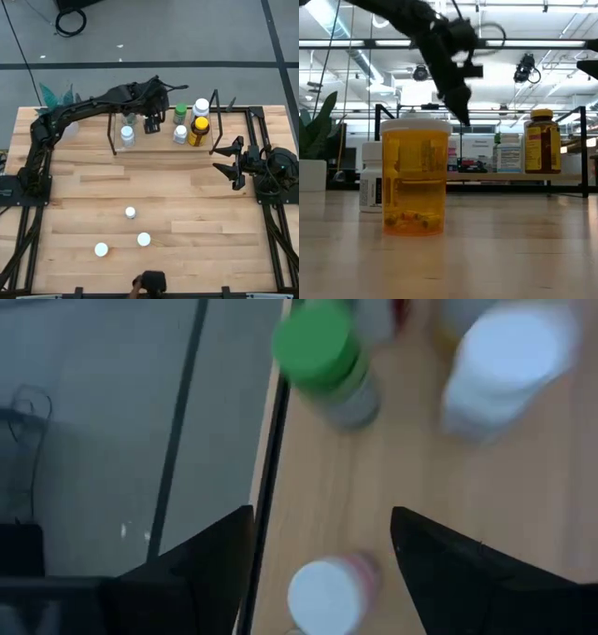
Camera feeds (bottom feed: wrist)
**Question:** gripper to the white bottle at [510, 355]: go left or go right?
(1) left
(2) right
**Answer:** (2)

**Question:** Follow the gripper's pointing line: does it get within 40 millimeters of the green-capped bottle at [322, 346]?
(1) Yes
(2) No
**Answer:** (2)

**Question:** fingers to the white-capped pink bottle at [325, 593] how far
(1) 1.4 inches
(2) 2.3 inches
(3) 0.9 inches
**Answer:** (2)

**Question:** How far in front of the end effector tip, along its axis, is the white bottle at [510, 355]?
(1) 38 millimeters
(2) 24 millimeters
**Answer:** (1)

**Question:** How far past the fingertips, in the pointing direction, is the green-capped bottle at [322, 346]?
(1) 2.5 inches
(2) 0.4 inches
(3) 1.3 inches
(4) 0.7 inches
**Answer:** (1)

